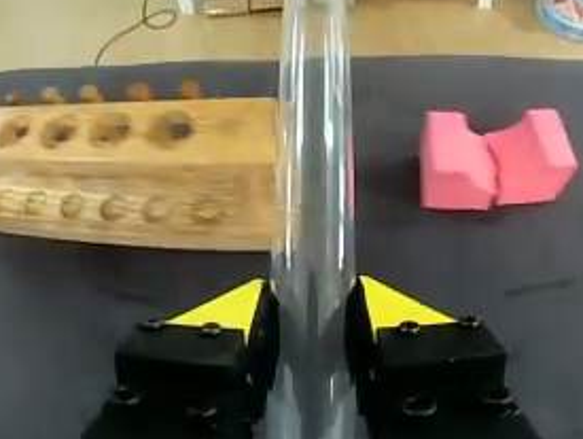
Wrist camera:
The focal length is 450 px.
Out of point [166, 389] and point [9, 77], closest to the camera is point [166, 389].
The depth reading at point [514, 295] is 22.3 centimetres.
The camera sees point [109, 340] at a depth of 23.1 centimetres.
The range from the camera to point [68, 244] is 25.9 centimetres.
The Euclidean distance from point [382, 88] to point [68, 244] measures 23.6 centimetres.
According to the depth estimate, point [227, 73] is 32.0 centimetres from the camera.
